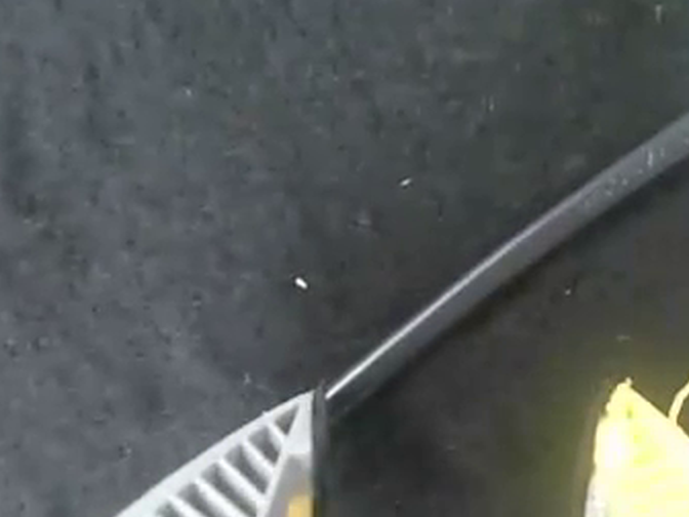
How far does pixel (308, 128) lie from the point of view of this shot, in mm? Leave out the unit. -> 128
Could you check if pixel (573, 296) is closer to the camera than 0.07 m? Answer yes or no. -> No.
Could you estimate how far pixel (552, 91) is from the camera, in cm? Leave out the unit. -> 12.8
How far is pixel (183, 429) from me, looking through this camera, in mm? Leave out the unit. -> 129
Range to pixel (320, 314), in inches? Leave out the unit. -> 5.1
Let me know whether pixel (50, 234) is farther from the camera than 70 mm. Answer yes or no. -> Yes.
